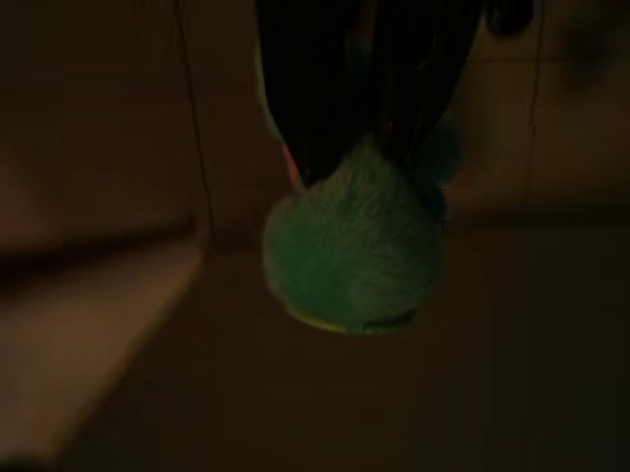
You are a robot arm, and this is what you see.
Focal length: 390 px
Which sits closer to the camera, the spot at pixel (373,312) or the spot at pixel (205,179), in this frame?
the spot at pixel (373,312)
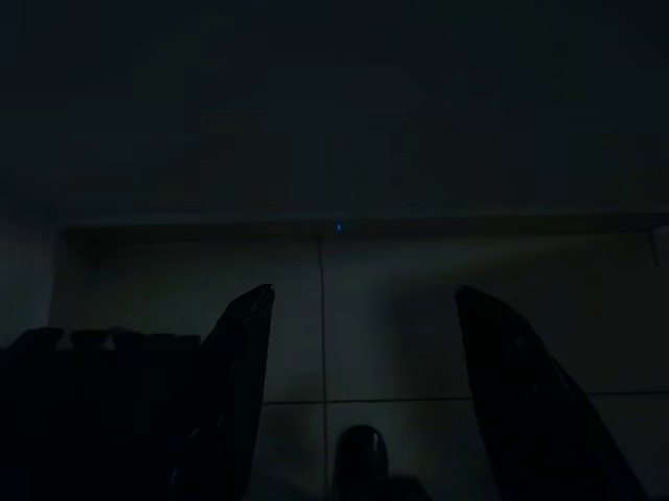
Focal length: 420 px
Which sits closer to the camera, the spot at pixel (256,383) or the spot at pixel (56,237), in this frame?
the spot at pixel (256,383)
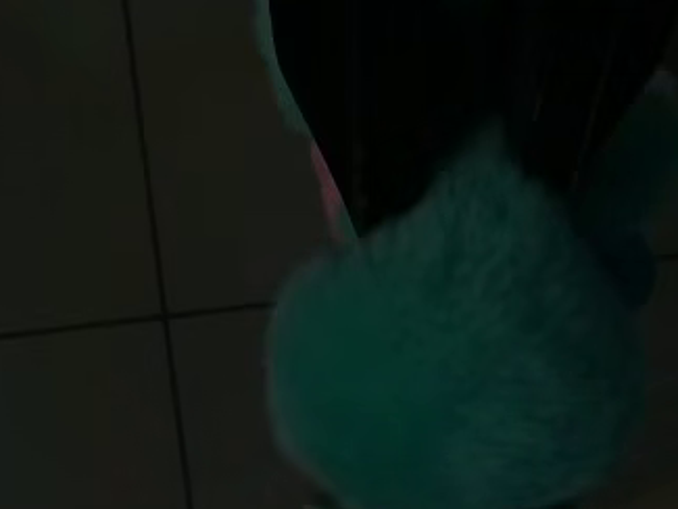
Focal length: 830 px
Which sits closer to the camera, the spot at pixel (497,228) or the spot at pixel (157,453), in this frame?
the spot at pixel (497,228)
